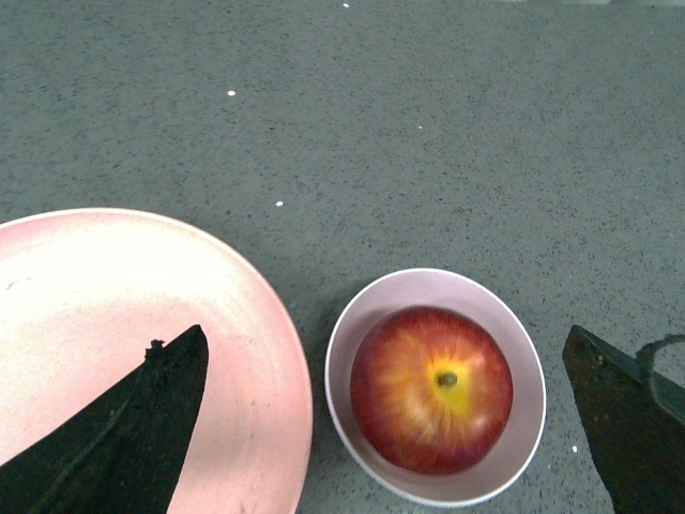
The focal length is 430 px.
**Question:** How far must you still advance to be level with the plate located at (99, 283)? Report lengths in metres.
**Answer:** The plate located at (99, 283): 0.123 metres.

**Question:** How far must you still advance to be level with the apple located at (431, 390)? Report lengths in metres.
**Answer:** The apple located at (431, 390): 0.060 metres.

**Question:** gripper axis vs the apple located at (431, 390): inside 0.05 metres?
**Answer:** No

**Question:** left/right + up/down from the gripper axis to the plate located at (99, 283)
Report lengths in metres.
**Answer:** The alignment correction needed for the plate located at (99, 283) in the gripper frame is 0.147 metres to the left and 0.063 metres down.

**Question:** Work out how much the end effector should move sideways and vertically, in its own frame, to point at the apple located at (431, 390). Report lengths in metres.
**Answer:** The sideways and vertical offset from the gripper's axis to the apple located at (431, 390) is 0.031 metres to the right and 0.080 metres down.

